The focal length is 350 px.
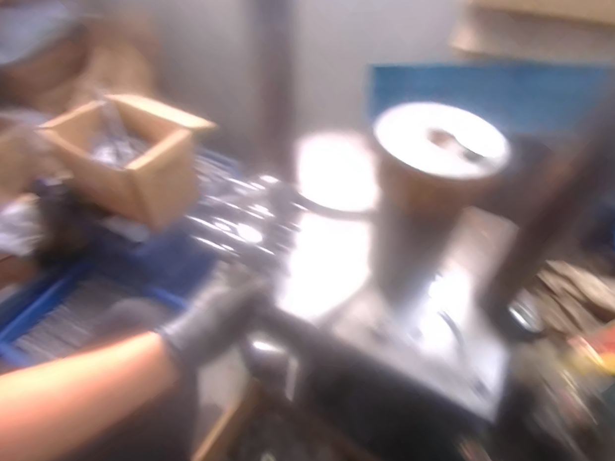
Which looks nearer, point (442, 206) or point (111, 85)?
point (442, 206)

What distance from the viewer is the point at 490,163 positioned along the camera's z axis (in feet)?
1.31

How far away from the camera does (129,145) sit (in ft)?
2.81

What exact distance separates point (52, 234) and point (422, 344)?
32.55 inches

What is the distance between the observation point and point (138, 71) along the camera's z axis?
113.8 centimetres

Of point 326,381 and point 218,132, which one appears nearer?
point 326,381

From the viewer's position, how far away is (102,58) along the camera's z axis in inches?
42.85

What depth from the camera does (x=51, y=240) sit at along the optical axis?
81.7 centimetres

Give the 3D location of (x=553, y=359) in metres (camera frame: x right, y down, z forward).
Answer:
(0.356, 0.187, 0.512)

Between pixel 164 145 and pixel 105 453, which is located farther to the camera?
pixel 164 145

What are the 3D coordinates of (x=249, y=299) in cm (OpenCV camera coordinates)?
(-7.4, 8.8, 44.9)

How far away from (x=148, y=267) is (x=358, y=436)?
1.990 feet

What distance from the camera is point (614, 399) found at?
1.588 feet

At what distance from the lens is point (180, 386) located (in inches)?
16.73

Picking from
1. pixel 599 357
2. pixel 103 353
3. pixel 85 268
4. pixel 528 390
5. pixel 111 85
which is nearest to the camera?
pixel 103 353

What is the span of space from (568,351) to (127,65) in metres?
1.32

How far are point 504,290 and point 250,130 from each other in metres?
0.70

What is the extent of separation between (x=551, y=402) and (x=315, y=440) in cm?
45.5

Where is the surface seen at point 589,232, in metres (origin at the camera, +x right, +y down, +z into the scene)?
(0.572, 0.005, 0.717)

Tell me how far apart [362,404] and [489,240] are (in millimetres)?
440

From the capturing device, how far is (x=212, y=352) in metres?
0.44

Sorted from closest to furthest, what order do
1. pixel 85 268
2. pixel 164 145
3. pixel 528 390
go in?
pixel 528 390 → pixel 164 145 → pixel 85 268

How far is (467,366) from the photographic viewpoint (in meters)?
0.50
